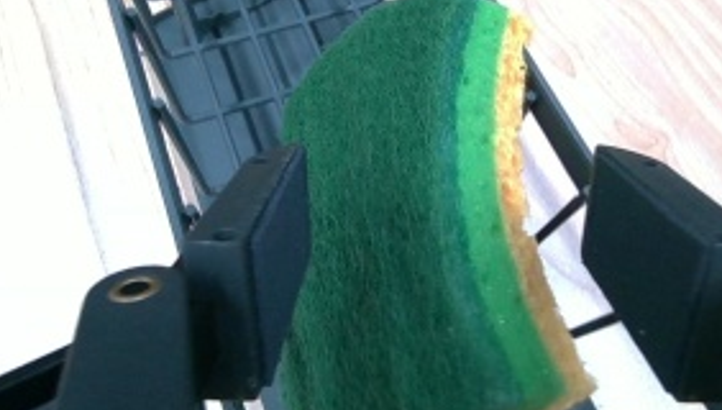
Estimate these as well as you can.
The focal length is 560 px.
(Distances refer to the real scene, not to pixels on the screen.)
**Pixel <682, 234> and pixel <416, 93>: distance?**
about 2.5 inches

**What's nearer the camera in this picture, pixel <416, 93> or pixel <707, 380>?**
pixel <707, 380>

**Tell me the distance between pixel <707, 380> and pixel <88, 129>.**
about 9.0 inches

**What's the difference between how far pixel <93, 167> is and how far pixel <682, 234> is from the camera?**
about 6.0 inches

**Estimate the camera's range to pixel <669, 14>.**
about 10.7 inches

